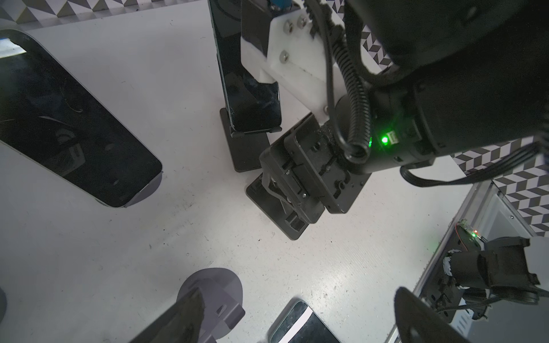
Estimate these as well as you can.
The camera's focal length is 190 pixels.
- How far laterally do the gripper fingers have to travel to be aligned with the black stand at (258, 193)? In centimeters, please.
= left 5.4
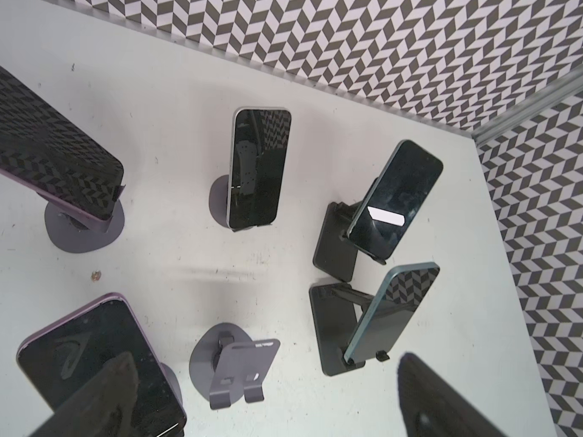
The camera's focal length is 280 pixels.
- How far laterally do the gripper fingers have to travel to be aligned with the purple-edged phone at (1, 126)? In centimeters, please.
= left 19.7
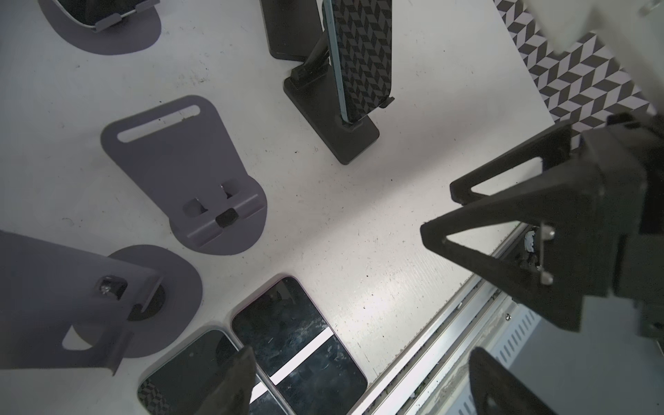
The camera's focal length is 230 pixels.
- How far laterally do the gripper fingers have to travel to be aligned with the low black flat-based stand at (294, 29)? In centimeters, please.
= left 7.4
